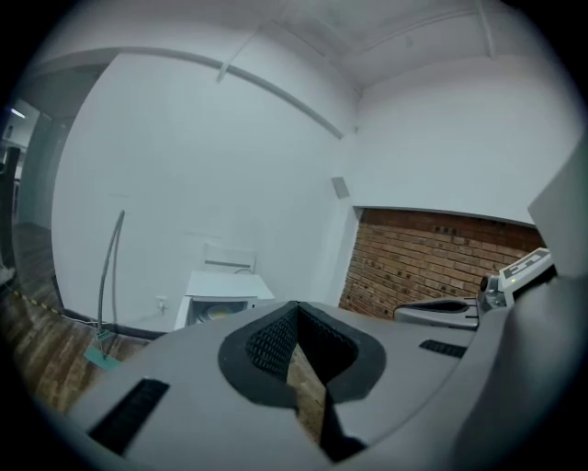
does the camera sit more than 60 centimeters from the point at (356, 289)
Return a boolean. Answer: true
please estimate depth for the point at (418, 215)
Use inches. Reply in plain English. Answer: From the lens, the point at (418, 215) is about 35.1 inches away.
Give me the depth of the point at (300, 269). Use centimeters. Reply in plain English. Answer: In camera coordinates, the point at (300, 269) has a depth of 123.8 centimeters.
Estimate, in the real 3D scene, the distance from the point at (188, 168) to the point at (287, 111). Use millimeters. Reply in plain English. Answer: Going straight from the point at (188, 168) to the point at (287, 111) covers 868 millimeters.
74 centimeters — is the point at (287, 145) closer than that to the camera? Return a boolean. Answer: false
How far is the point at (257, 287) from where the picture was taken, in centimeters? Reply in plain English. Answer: The point at (257, 287) sits 76.6 centimeters from the camera.
